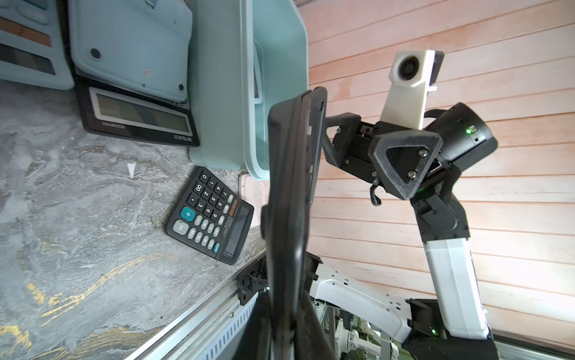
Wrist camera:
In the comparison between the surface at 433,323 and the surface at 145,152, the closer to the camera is the surface at 145,152.
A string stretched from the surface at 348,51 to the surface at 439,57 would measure 0.55 m.
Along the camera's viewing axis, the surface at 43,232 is 0.19 m out.
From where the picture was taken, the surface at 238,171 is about 0.44 m away.
